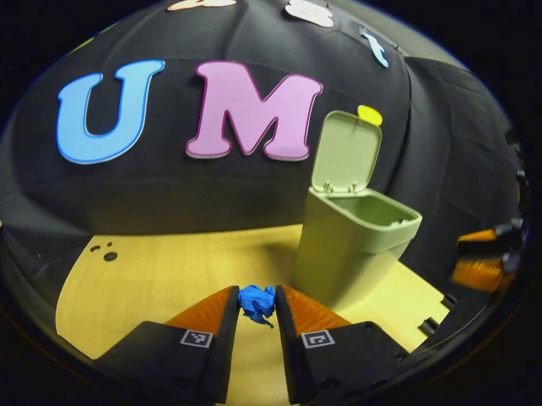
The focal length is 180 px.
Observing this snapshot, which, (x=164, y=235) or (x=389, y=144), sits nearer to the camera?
(x=164, y=235)

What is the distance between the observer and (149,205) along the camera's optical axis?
46.0cm

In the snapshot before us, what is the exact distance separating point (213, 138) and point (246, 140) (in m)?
0.089

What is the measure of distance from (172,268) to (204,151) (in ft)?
1.234

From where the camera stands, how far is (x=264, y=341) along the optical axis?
0.861 ft

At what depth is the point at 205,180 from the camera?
0.484 meters

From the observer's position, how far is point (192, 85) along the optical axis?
1.056 feet

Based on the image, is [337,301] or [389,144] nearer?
[337,301]

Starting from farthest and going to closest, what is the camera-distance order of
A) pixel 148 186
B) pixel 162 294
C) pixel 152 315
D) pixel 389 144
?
pixel 389 144, pixel 148 186, pixel 162 294, pixel 152 315

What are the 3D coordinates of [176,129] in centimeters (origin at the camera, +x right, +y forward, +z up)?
(-22.8, 37.0, 21.1)

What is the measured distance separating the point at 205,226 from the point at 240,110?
42.5 centimetres

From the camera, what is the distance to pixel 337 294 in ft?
0.993

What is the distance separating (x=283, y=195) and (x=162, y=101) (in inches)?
19.35

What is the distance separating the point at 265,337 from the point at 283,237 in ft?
1.413

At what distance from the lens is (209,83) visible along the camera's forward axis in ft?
1.093

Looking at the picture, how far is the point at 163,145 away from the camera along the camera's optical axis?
379mm

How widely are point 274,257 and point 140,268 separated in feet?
1.363

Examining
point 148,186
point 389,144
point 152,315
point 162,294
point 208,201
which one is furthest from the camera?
point 389,144

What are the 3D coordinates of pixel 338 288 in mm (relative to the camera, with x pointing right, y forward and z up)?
(135, 297, -186)

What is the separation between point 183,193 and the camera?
1.578 ft

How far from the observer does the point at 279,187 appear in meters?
0.589

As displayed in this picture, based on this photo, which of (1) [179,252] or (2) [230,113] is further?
(1) [179,252]

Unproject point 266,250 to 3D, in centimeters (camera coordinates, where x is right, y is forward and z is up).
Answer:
(-1.4, 58.0, -17.7)
